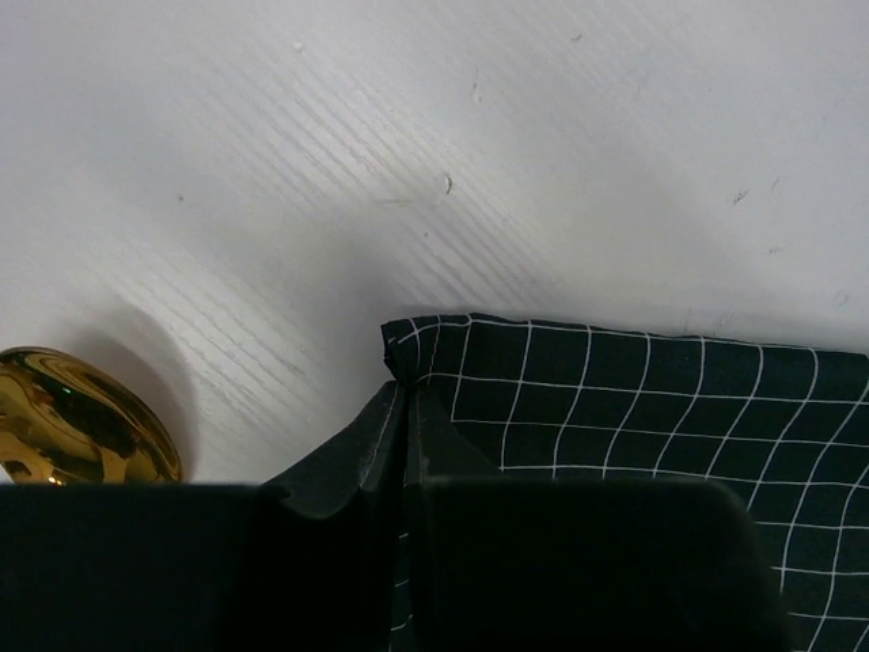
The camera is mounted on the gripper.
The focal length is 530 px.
* **L/R of the gold spoon w.r.t. gripper:** left
* **L/R of the cloth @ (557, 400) w.r.t. gripper:** right
